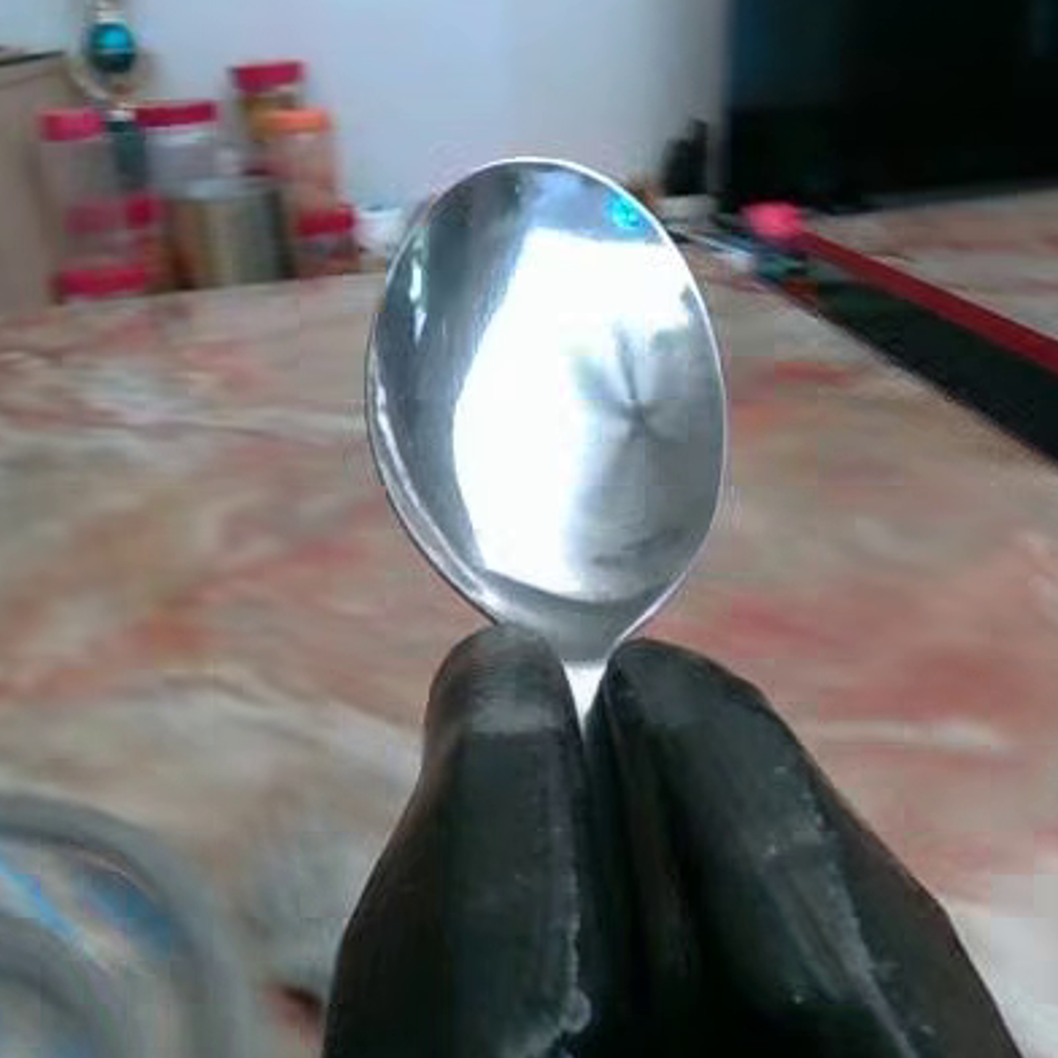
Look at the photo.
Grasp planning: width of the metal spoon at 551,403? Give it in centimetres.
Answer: 4.6 centimeters
